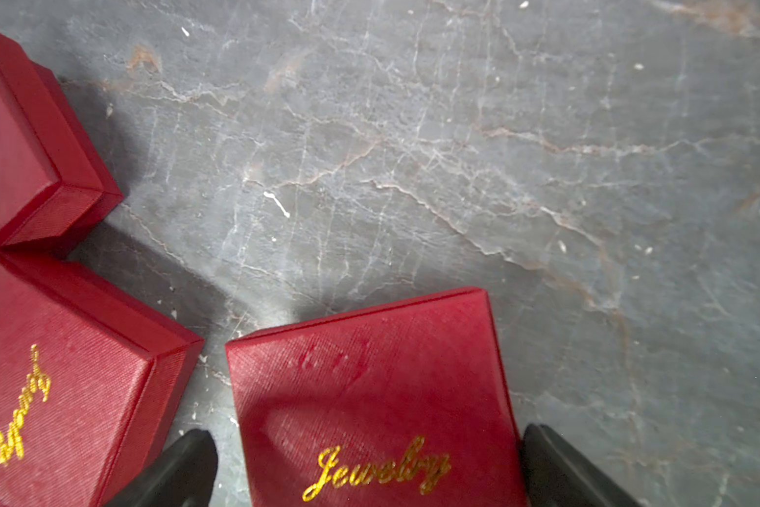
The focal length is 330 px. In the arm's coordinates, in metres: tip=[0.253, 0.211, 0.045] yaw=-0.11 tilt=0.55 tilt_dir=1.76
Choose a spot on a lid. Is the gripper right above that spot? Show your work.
Lid: pixel (365, 381)
Going straight down, the gripper lands at: (369, 443)
Gap right in the image ≈ -0.001 m
Gap up in the image ≈ 0.017 m
Image right, in the arm's axes = (cos(yaw), sin(yaw)) = (cos(-0.11), sin(-0.11)) = (0.994, -0.110)
Image up, in the arm's axes = (-sin(yaw), cos(yaw)) = (0.110, 0.994)
Move = gap right × image right + gap up × image up = -0.001 × (0.994, -0.110) + 0.017 × (0.110, 0.994) = (0.001, 0.017) m
New position = tip + move = (0.253, 0.211) + (0.001, 0.017) = (0.254, 0.228) m
Length of the move = √(0.001² + 0.017²) = 0.017 m
Lined up (within 0.02 m)? 0.017 < 0.02, so yes
